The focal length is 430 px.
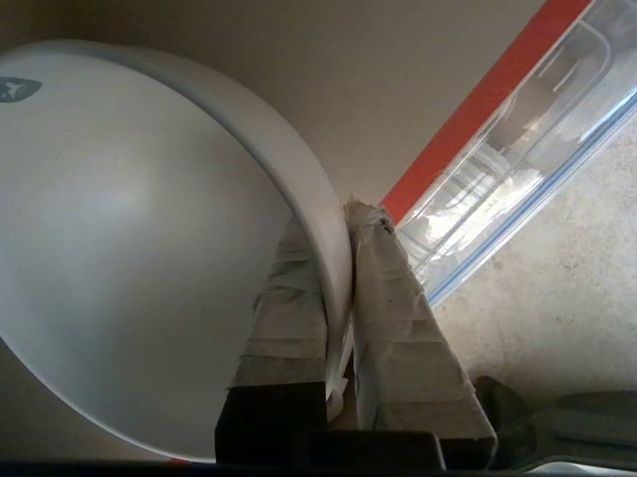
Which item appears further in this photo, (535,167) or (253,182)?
(535,167)

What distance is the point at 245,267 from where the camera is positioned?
161 millimetres

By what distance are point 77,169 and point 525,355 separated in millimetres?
660

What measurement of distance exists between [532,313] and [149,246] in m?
0.596

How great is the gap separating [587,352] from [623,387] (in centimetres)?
6.7

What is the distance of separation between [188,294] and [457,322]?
0.574 meters

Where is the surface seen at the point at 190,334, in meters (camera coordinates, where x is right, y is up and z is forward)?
(-0.050, -0.037, 0.162)

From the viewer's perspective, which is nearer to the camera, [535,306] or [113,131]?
[113,131]

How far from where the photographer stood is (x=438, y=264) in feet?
1.150

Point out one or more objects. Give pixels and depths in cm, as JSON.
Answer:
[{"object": "dish", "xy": [105, 252], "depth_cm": 15.5}]

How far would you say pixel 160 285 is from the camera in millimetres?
162

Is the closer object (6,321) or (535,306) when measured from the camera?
(6,321)

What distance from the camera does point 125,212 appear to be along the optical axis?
15.4cm

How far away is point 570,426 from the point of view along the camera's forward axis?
0.440m

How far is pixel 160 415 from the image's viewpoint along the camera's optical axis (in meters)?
0.148

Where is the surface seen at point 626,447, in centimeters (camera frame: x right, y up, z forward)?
(29.3, -20.0, 41.1)

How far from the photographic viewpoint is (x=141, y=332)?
160mm

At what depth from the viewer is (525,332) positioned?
24.67 inches
